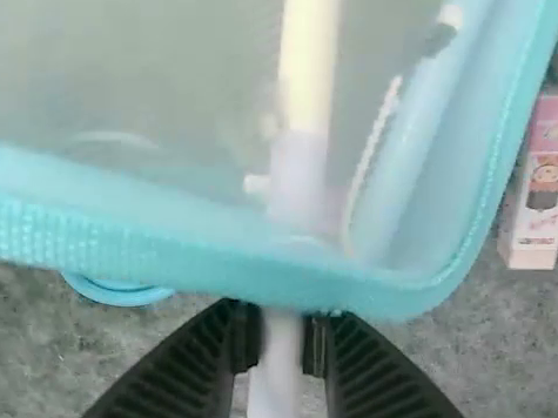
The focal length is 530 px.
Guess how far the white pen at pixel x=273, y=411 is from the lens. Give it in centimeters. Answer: 13.4 cm
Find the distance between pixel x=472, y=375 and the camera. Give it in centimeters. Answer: 21.2 cm
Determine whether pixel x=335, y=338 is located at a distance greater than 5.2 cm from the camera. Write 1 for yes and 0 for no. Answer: 1
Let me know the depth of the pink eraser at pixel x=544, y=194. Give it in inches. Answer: 6.7 in
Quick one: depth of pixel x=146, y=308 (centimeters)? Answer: 21.1 cm
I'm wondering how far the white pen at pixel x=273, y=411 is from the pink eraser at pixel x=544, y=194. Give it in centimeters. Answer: 11.2 cm
